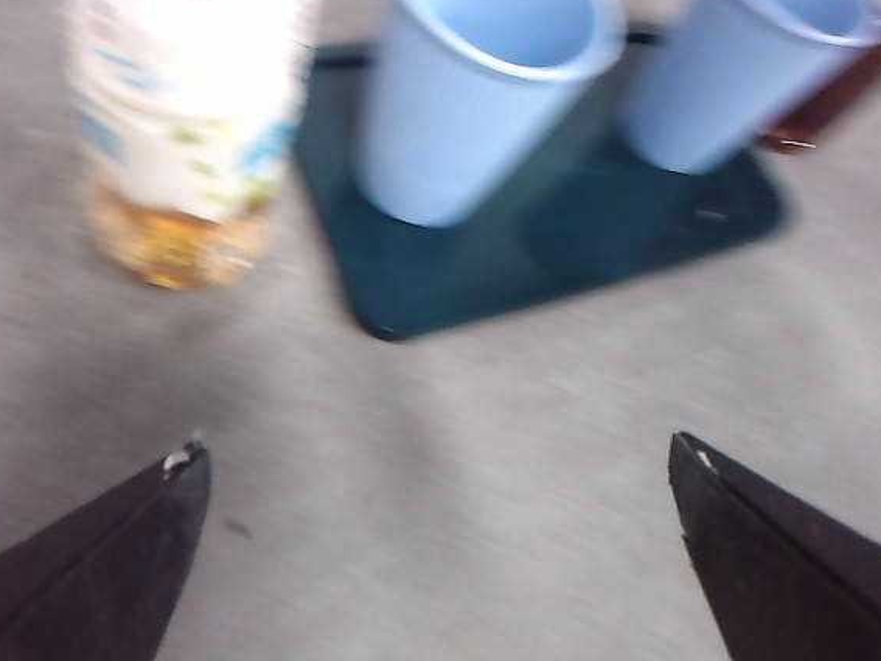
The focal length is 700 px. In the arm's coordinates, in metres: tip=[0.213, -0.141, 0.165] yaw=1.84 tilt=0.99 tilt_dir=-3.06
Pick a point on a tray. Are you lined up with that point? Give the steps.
Tray: pixel (588, 218)
Where the gripper would land if lowered straight down: (331, 617)
Error right in the picture: about 0.113 m
Error up in the picture: about 0.189 m
Picture right, in the arm's axes = (cos(yaw), sin(yaw)) = (cos(1.84), sin(1.84)) = (-0.266, 0.964)
Picture up, in the arm's axes = (-sin(yaw), cos(yaw)) = (-0.964, -0.266)
Move = error right * picture right + error up * picture up = 0.113 * (-0.266, 0.964) + 0.189 * (-0.964, -0.266) = (-0.212, 0.059) m
Target = tip + move = (0.213, -0.141) + (-0.212, 0.059) = (0.001, -0.082) m
Distance to move = sqrt((-0.212)^2 + 0.059^2) = 0.220 m
Lined up (within 0.02 m)? 0.220 >= 0.02, so no
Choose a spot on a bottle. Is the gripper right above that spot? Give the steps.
Bottle: pixel (193, 8)
Where the gripper would land if lowered straight down: (331, 617)
Error right in the picture: about -0.062 m
Error up in the picture: about 0.109 m
Picture right, in the arm's axes = (cos(yaw), sin(yaw)) = (cos(1.84), sin(1.84)) = (-0.266, 0.964)
Picture up, in the arm's axes = (-sin(yaw), cos(yaw)) = (-0.964, -0.266)
Move = error right * picture right + error up * picture up = -0.062 * (-0.266, 0.964) + 0.109 * (-0.964, -0.266) = (-0.089, -0.089) m
Target = tip + move = (0.213, -0.141) + (-0.089, -0.089) = (0.124, -0.230) m
Distance to move = sqrt((-0.089)^2 + (-0.089)^2) = 0.126 m
Lined up (within 0.02 m)? 0.126 >= 0.02, so no
